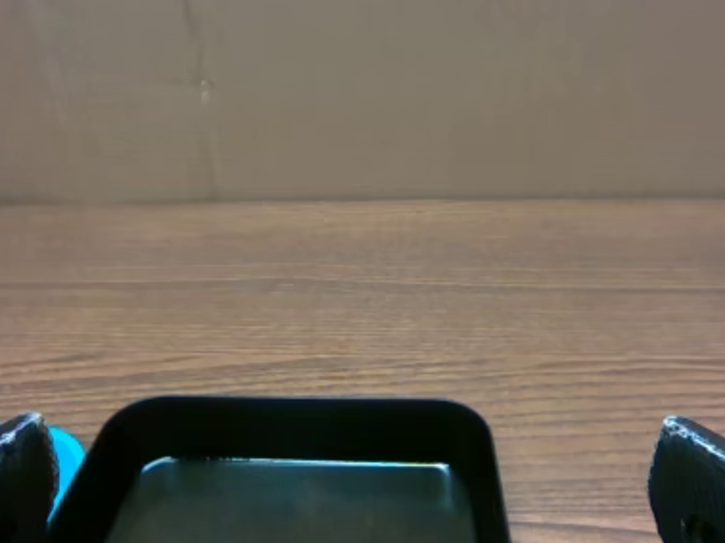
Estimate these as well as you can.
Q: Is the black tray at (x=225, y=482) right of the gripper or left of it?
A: Looks like left.
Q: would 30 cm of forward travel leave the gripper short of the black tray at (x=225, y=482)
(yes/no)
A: No.
